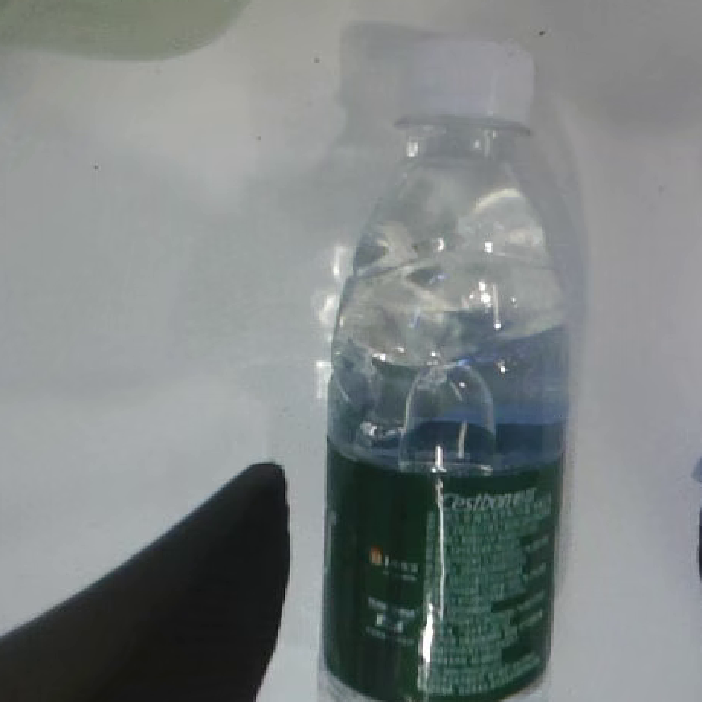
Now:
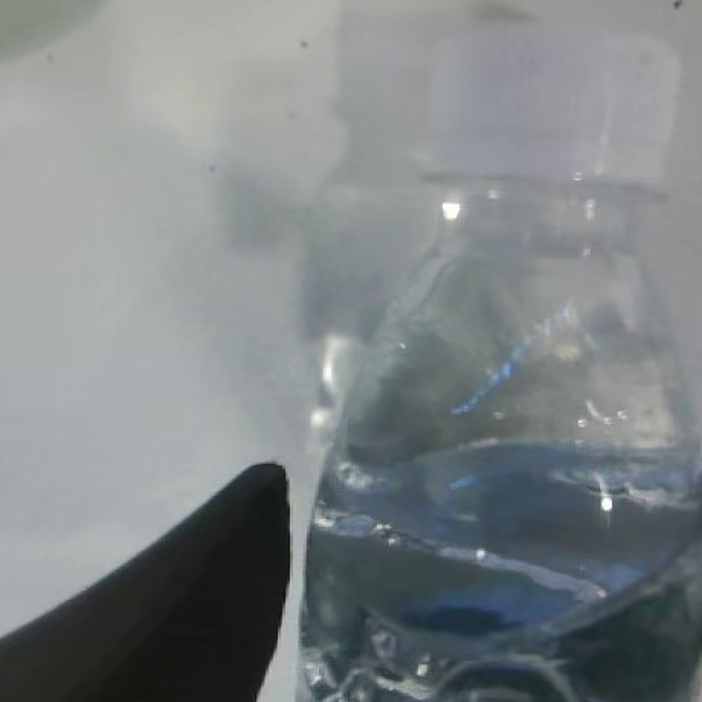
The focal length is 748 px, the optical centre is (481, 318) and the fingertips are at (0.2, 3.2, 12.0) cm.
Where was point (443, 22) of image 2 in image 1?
[399, 42]
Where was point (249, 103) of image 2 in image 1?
[283, 97]
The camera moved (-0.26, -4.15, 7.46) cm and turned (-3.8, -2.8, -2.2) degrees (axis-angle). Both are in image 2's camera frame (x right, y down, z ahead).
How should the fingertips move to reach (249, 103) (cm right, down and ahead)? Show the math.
In image 1: (283, 97)
Lens distortion: small
Without the rotation = (283, 97) rotated by (3.8, 2.8, 2.2) degrees = (327, 38)
Parallax in x = 327 - 249 = 78 px
Pixels from centre = 327 - 481 = -154 px
Depth = (focal length * move right - pixels from centre * move ahead) / parallax = (748 * (-0.26) - (-154) * 7.46) / 78 = (-194.48 - (-1148.84)) / 78 = 954.36 / 78 = 12.2 cm
Right of the camera = (x - centre x) * depth / focal length = (249 - 481) * 12.2 / 748 = -3.8 cm
Down from the camera = (y - centre y) * depth / focal length = (103 - 318) * 12.2 / 748 = -3.5 cm
From the fingertips = (right, down, depth) - fingertips = (-3.8, -3.5, 12.2) - (0.2, 3.2, 12.0) = (-4.0, -6.7, 0.2) cm
Between the fingers? no
